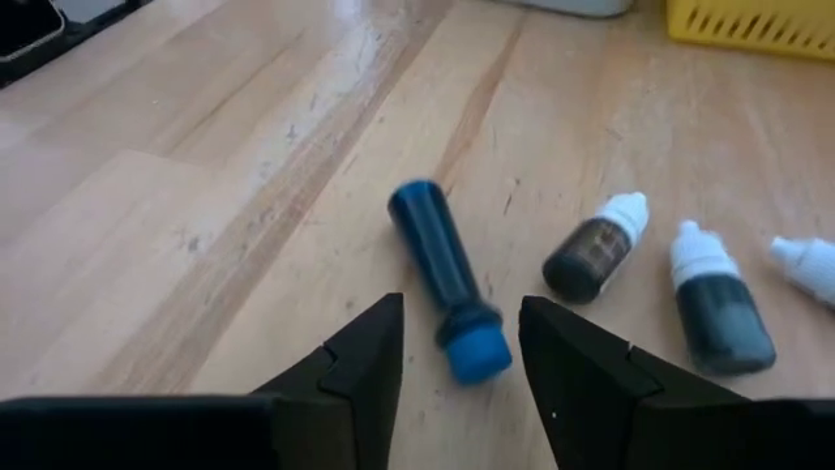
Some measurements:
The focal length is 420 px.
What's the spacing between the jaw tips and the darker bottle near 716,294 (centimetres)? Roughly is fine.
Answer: That's about 7 cm.
